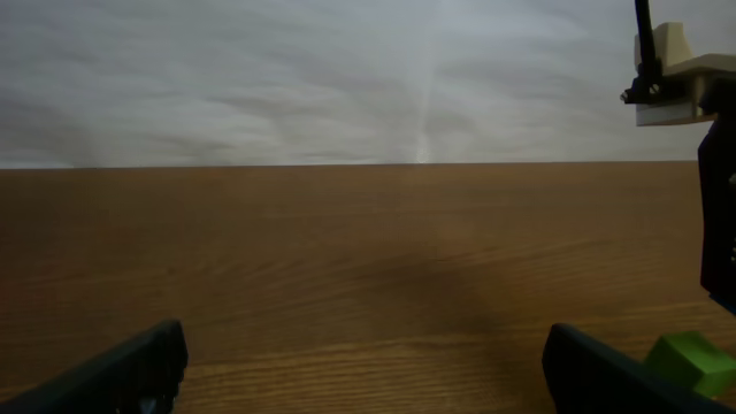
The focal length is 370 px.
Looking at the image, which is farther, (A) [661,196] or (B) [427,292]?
(A) [661,196]

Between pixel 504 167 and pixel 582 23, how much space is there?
266mm

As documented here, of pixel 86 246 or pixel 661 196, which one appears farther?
pixel 661 196

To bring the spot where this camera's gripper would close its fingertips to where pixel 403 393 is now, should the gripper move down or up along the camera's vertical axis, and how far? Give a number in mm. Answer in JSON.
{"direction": "down", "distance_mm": 104}

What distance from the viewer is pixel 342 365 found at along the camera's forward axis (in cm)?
29.8

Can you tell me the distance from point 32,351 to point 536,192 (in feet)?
2.149

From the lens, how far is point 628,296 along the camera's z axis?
0.400m

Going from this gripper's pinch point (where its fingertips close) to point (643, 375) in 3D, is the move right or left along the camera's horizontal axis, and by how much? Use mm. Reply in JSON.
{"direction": "right", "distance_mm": 52}

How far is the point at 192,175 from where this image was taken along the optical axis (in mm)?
582

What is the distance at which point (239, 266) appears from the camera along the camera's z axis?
1.301ft

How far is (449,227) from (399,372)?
244 mm

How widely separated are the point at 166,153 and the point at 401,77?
0.397 metres

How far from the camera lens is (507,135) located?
695 millimetres

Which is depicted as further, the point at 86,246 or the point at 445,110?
the point at 445,110

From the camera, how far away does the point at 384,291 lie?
38.0 cm

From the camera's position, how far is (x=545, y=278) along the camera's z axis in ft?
1.367

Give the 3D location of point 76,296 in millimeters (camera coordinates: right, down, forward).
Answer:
(-263, 82, 343)

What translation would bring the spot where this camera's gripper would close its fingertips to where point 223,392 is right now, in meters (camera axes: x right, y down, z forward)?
(-0.099, 0.099, 0.173)

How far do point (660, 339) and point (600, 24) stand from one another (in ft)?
1.968

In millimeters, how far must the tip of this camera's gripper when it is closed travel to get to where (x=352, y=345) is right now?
235

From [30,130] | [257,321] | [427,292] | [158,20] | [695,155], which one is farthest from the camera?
[695,155]

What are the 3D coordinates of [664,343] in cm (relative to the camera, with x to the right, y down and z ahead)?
(18.1, 8.0, 21.9)

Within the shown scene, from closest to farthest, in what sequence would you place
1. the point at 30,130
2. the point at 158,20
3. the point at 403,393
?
1. the point at 403,393
2. the point at 158,20
3. the point at 30,130

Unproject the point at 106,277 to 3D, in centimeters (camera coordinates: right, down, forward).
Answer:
(-25.1, 6.9, 36.6)

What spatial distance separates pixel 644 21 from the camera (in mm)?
203

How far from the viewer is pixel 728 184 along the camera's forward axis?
0.563 feet

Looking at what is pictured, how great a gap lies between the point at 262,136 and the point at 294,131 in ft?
0.173
